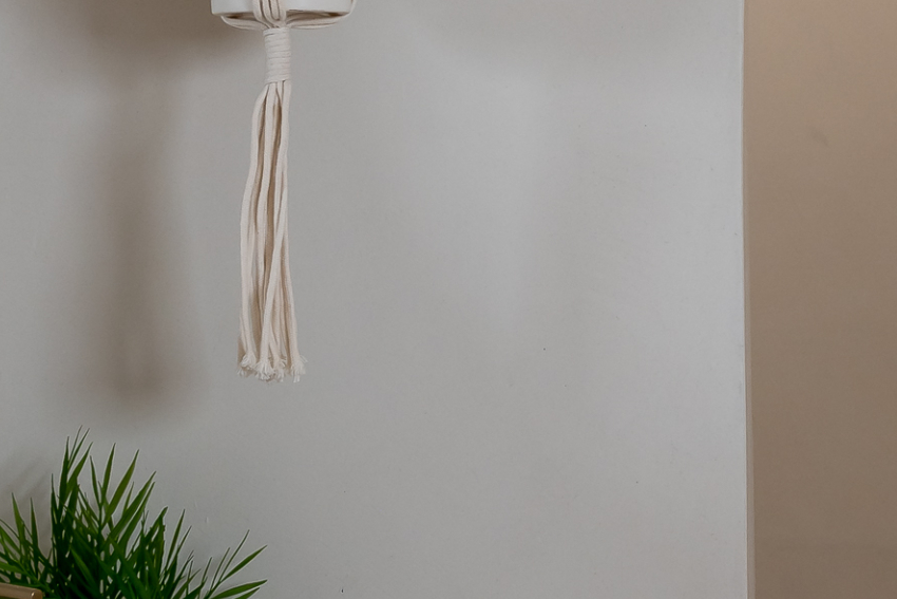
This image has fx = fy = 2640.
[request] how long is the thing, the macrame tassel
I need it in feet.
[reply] 0.7 ft
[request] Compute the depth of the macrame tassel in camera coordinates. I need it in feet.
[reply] 5.5 ft
